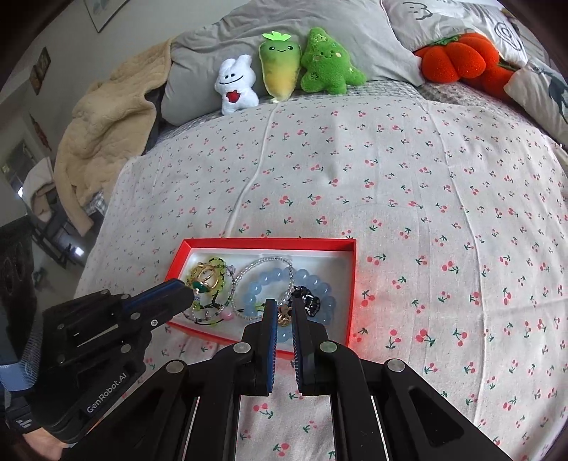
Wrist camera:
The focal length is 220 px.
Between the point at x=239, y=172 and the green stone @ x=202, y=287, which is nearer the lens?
green stone @ x=202, y=287
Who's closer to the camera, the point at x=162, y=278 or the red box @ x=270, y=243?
red box @ x=270, y=243
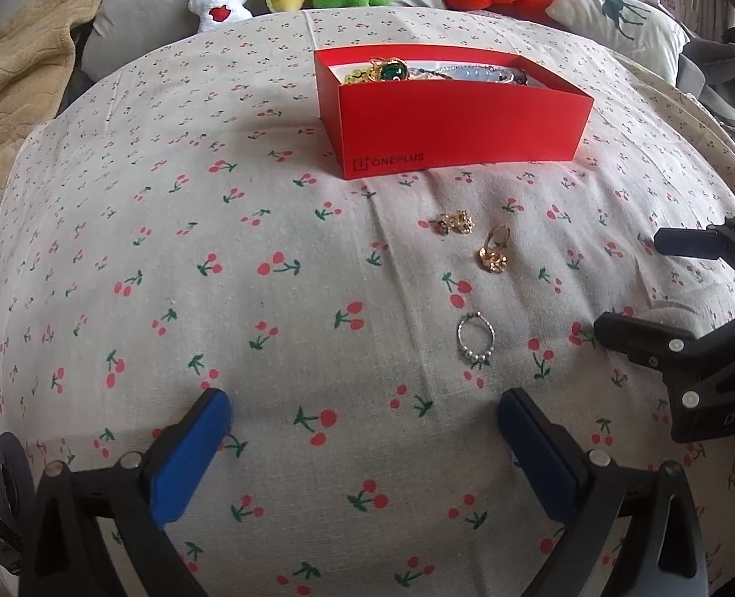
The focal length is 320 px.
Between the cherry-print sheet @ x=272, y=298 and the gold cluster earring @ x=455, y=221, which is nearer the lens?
cherry-print sheet
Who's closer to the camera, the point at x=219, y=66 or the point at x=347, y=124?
point at x=347, y=124
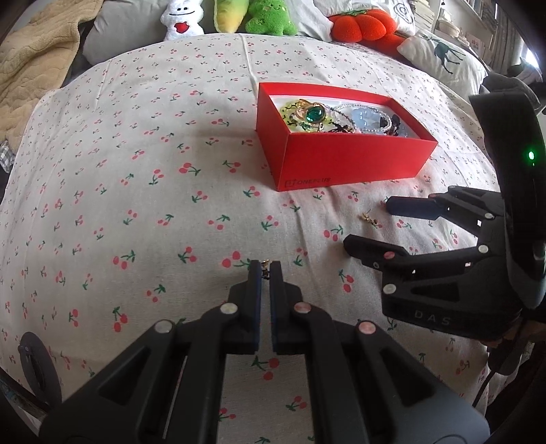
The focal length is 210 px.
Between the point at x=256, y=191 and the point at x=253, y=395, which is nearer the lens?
point at x=253, y=395
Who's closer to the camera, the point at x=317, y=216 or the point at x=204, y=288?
point at x=204, y=288
